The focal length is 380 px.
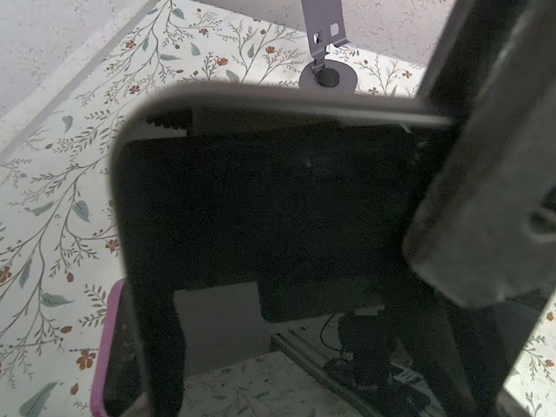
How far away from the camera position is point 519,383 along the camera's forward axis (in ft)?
1.103

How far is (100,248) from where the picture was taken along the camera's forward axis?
44.1 cm

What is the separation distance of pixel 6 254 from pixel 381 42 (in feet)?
1.875

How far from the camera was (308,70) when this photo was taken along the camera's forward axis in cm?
54.5

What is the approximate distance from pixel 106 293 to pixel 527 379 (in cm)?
42.2

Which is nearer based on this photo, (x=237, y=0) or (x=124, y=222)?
(x=124, y=222)

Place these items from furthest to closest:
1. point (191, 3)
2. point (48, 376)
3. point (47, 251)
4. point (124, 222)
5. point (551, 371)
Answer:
point (191, 3), point (47, 251), point (48, 376), point (551, 371), point (124, 222)

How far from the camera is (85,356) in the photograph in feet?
1.277

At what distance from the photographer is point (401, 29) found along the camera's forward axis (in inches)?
22.33

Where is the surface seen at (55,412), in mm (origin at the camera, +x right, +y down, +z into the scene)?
(-190, 166, 370)

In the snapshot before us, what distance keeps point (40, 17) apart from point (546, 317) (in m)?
0.703

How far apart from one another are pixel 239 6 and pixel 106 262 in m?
0.480

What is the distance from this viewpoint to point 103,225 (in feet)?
1.486

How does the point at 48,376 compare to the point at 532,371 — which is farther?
the point at 48,376

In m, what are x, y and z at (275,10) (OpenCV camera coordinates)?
(-0.003, -0.326, 0.651)

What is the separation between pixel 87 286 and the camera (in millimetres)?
421

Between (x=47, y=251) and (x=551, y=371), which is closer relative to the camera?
(x=551, y=371)

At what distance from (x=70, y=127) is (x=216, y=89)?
0.552m

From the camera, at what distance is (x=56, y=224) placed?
45.9cm

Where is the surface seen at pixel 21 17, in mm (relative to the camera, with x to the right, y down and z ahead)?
(-320, -229, 514)

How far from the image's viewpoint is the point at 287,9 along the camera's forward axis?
0.639 metres

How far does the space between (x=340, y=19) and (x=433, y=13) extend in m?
0.166

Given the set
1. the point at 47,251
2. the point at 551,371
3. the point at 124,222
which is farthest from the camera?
the point at 47,251
